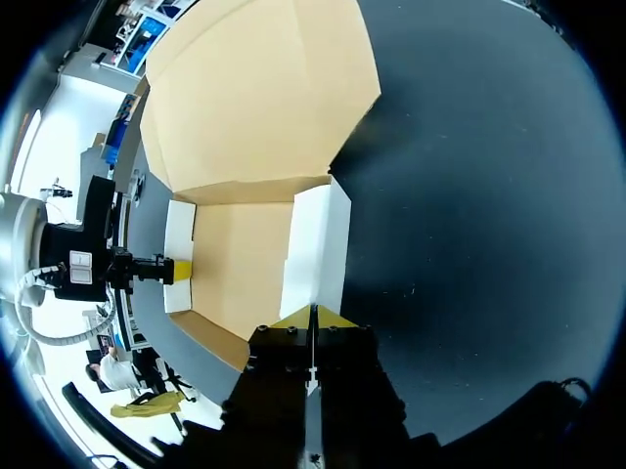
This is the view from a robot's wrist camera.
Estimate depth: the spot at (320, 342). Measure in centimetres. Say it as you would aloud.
Seven centimetres.
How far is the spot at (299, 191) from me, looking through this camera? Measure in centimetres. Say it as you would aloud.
Fourteen centimetres.
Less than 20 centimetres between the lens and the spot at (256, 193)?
Yes.
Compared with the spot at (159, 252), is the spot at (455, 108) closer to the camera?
Yes.
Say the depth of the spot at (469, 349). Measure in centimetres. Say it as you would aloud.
Ten centimetres.
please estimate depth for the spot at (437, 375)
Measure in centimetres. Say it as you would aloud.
Ten centimetres.
